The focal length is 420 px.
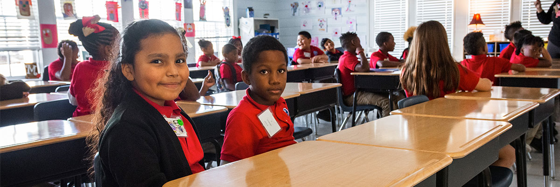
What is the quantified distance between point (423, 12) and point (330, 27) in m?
2.03

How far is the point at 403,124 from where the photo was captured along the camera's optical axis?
5.25ft

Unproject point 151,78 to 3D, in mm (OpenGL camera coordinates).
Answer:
(-328, 39, -1081)

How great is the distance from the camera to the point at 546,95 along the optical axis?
7.38 ft

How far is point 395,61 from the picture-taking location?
17.5ft

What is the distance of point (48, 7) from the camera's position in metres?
5.84

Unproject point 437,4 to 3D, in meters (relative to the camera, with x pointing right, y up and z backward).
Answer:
(3.14, 1.77, -8.48)

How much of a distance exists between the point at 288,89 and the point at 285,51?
54.1 inches

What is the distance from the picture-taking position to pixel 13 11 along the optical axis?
563cm

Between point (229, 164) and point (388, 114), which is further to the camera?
point (388, 114)

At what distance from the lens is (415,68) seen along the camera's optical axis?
103 inches

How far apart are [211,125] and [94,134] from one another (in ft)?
3.20

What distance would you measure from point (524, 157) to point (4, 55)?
19.8 feet

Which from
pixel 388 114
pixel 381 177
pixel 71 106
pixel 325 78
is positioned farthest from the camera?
pixel 325 78

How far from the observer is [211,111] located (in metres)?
2.21

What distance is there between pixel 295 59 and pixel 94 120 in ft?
17.5

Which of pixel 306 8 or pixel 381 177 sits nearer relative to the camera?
pixel 381 177

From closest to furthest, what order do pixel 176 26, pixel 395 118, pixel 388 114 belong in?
pixel 176 26 → pixel 395 118 → pixel 388 114

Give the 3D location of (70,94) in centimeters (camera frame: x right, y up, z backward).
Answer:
(-125, 0, -254)

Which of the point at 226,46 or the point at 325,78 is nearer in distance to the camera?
the point at 226,46

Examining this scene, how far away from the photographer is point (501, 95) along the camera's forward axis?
2.31 m

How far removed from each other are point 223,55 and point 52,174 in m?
2.63

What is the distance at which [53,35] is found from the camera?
5.95 meters
